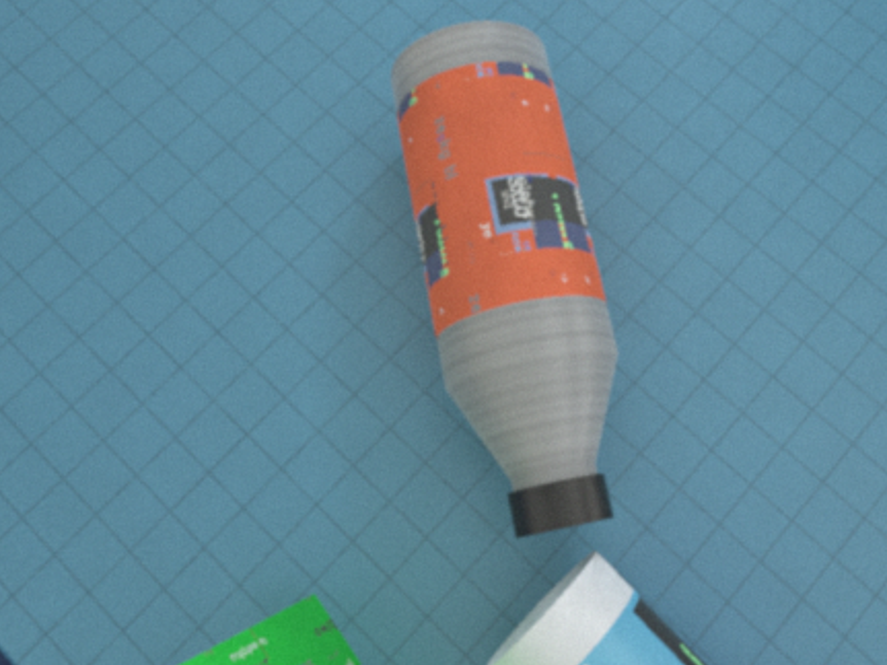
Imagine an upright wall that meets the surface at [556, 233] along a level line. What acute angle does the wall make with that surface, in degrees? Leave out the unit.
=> 58
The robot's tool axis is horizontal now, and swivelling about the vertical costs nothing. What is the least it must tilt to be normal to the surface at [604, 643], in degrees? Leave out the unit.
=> 74
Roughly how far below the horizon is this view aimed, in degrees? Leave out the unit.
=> 76
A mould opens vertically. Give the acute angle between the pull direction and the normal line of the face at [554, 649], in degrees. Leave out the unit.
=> 11
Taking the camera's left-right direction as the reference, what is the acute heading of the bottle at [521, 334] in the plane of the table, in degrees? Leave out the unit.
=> 80
